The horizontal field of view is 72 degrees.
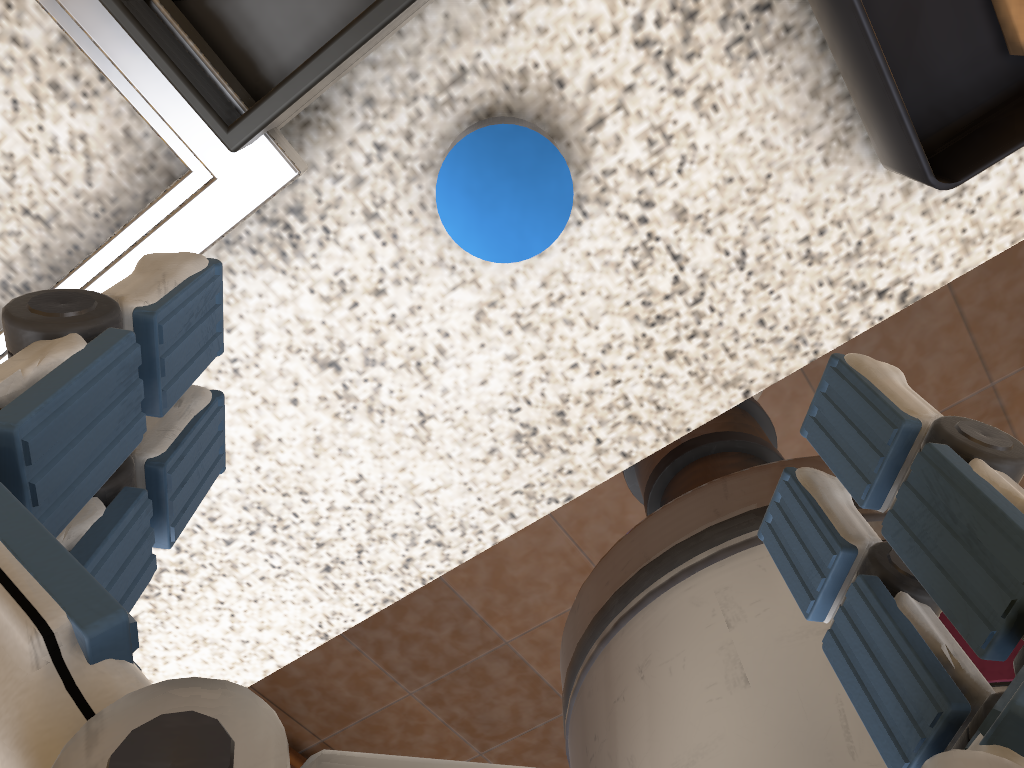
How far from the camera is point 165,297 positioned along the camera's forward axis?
11.3 cm

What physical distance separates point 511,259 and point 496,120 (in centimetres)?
6.0

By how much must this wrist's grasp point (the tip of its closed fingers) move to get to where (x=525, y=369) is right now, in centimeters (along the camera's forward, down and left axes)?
(22.6, -1.3, -0.6)

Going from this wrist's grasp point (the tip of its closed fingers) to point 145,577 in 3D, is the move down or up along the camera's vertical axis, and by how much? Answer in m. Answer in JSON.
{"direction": "down", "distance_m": 0.026}

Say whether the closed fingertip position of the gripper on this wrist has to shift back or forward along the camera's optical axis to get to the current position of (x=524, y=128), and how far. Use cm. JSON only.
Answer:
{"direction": "forward", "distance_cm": 14.6}

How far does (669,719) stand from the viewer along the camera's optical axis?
13.65 inches

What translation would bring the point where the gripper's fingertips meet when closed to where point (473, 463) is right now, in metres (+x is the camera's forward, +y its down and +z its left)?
(0.252, 0.039, 0.023)

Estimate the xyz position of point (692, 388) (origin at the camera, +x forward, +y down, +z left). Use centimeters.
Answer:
(38.3, 0.2, -9.8)

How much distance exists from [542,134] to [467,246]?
0.058 metres

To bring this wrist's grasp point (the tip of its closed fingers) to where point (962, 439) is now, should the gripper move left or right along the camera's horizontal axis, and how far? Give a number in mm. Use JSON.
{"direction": "right", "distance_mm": 71}

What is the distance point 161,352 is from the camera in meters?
0.112

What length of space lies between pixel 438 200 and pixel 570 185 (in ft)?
0.189

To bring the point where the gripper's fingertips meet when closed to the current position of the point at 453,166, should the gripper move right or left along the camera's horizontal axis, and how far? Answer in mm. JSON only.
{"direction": "left", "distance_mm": 26}

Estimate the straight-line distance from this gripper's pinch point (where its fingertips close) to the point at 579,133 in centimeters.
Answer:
21.1

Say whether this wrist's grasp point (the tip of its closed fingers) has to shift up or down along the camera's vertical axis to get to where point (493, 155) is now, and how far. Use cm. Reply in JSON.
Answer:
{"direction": "up", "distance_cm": 10.2}

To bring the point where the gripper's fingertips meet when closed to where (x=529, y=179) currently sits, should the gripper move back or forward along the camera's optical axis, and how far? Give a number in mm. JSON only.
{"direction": "forward", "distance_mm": 156}

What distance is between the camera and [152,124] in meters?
0.277

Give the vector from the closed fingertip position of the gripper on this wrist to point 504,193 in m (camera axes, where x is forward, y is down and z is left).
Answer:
(0.158, -0.088, 0.005)

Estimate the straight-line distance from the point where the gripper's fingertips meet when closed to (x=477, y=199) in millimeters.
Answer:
182

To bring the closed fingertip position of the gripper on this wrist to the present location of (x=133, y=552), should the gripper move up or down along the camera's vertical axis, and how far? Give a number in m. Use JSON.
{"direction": "down", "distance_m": 0.021}
